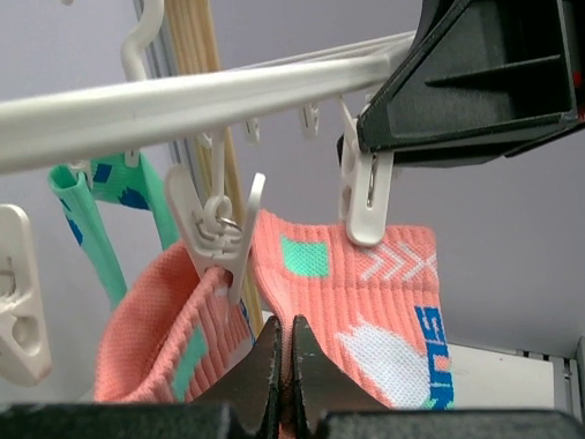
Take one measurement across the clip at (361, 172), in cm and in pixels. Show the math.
Physical size ≈ 2.2 cm
Endpoints: (342, 172), (392, 172)
Apparent size = 392 - 342 = 50 px
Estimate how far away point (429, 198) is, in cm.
71.5
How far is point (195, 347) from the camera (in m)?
0.146
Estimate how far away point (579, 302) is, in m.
0.698
